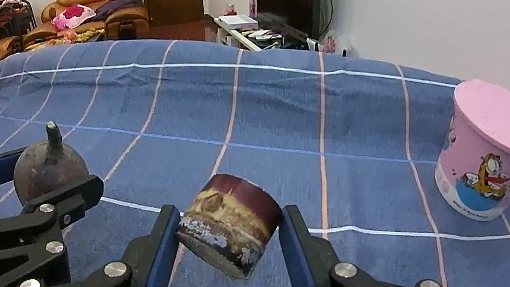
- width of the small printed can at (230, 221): 0.031 m
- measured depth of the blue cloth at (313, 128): 0.277 m
